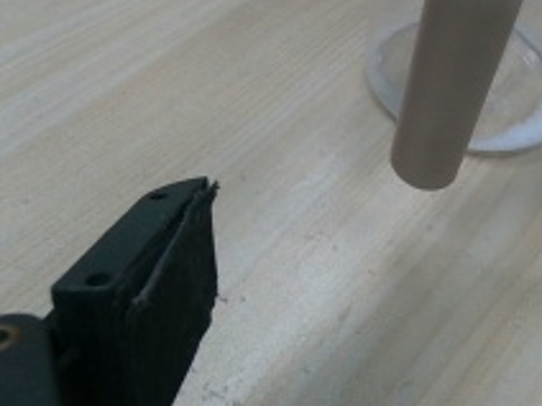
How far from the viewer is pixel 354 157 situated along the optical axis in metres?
0.174

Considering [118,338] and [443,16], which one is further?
[443,16]

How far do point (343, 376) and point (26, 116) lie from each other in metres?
0.127

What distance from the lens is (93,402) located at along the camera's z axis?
0.072 meters

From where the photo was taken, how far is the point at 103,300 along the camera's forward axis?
0.222 feet

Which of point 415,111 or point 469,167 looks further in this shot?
point 469,167

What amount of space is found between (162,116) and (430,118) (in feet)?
0.314

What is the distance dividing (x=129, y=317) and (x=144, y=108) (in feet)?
0.422

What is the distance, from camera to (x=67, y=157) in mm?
177

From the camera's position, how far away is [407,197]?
16.5cm

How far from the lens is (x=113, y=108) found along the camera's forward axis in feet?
0.616

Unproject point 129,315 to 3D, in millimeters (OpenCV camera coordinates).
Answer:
(-16, 13, 69)

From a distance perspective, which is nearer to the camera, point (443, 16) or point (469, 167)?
point (443, 16)

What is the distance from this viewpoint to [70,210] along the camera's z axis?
0.166 metres

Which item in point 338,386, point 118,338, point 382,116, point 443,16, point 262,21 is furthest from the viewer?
point 262,21

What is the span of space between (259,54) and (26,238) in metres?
0.096

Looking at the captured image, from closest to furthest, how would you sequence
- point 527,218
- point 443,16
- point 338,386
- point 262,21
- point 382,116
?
1. point 443,16
2. point 338,386
3. point 527,218
4. point 382,116
5. point 262,21

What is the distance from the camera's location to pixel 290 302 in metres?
0.148

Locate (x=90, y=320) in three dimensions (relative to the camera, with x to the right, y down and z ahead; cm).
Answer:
(-2.0, 1.4, 6.9)

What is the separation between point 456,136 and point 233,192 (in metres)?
0.070

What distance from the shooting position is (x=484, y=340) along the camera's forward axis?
0.139 meters

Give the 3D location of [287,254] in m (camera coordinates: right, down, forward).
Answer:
(0.005, 0.014, 0.156)

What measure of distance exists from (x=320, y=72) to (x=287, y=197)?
55 millimetres
